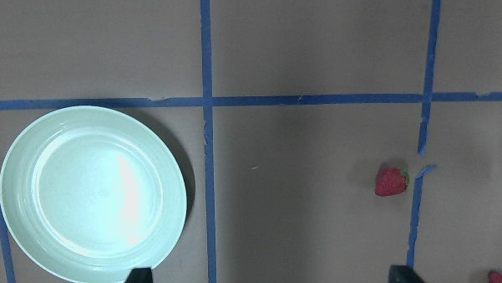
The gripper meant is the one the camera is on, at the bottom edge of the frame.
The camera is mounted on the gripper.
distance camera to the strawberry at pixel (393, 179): 0.42 metres
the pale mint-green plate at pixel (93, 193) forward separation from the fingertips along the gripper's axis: 0.28 metres
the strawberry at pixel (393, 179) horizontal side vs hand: right
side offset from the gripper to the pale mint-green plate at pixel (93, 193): left: 0.19 metres
